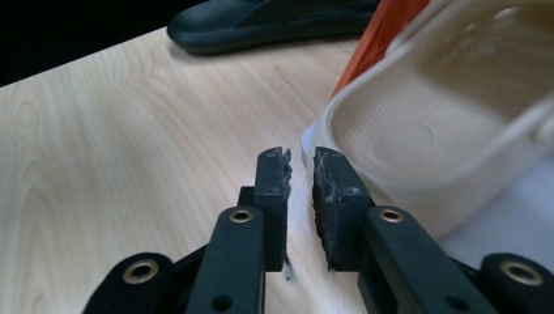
Estimate how far from the lens point column 89, row 258 is. Use m. A rough figure will do.
0.17m
How far is it from point column 89, row 258 over to point column 448, row 118, in m? A rough figure will do.
0.23m
Need depth of point column 177, row 185 from the camera. Use m. A rough figure will do.
0.20m
So how far away from us is point column 442, row 88 in this picture, in m? A rough figure will do.
0.17m
Using depth, how far is point column 177, row 185 from point column 133, row 207, in m? A rough figure will do.
0.03m
Camera distance of point column 455, row 185, in m? A rough figure will do.
0.11m
